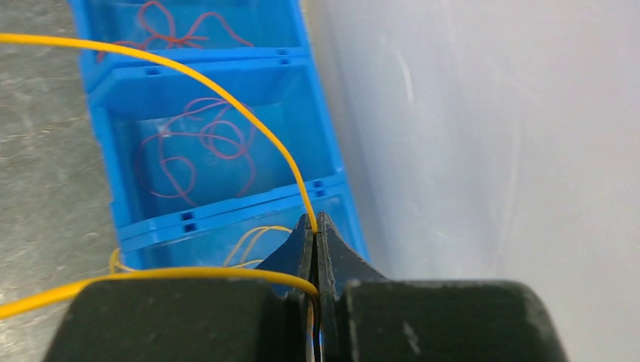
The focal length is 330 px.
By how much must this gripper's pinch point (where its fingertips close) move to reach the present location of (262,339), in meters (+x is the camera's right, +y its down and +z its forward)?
(-0.005, -0.001, -0.115)

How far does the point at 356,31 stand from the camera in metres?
0.433

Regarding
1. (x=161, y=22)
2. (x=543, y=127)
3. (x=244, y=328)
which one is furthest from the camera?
(x=161, y=22)

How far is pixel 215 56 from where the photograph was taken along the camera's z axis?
1.087 ft

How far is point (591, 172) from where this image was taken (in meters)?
0.213

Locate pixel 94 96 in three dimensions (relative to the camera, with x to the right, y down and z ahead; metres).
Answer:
(-0.223, -0.085, 0.322)

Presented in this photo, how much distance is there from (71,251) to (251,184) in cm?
21.1

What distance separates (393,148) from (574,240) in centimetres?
20.6

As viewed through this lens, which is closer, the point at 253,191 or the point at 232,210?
the point at 232,210

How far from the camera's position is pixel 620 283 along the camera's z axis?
20.7 centimetres

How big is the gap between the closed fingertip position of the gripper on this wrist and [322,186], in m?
0.206

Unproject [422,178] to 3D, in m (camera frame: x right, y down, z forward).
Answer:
(0.114, -0.003, 0.357)

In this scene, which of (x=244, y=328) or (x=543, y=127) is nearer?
(x=244, y=328)

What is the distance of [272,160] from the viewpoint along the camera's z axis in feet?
1.477

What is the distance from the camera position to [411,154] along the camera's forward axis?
0.367 m

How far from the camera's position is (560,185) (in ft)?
0.757

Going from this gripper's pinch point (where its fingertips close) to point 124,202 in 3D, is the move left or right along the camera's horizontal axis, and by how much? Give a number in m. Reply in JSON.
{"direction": "left", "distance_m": 0.195}

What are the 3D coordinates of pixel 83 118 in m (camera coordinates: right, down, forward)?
(-0.274, -0.074, 0.376)

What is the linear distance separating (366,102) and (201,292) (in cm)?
42.3

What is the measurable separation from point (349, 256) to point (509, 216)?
0.230 meters

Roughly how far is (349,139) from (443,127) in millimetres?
178

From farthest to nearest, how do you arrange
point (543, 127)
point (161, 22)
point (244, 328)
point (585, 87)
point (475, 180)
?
1. point (161, 22)
2. point (475, 180)
3. point (543, 127)
4. point (585, 87)
5. point (244, 328)

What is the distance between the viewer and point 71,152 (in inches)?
14.42

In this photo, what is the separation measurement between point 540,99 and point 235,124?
34.1 centimetres

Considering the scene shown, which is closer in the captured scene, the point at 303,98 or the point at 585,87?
the point at 585,87

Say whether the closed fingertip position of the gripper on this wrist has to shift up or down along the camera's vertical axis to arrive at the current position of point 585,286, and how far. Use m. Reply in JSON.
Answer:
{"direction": "down", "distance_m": 0.056}

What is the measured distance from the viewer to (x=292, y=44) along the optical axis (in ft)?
1.288
